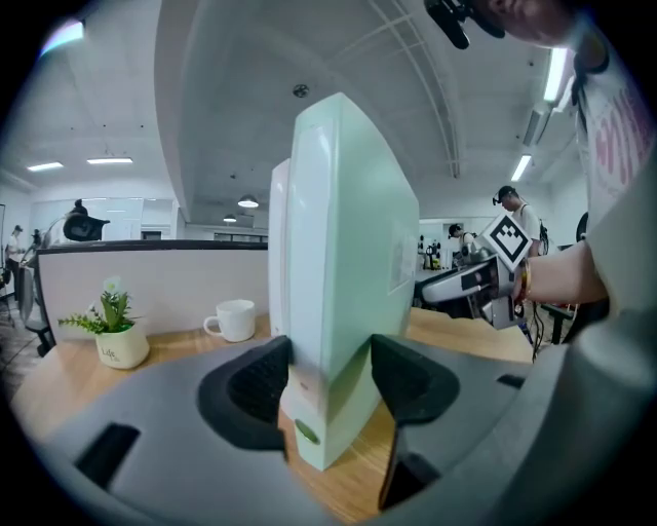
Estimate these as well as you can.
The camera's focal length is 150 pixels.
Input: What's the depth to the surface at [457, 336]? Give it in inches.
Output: 13.8
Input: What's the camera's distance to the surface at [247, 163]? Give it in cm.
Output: 342.7
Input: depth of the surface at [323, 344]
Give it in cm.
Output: 7.0
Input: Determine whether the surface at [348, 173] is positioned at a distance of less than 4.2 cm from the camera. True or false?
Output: false
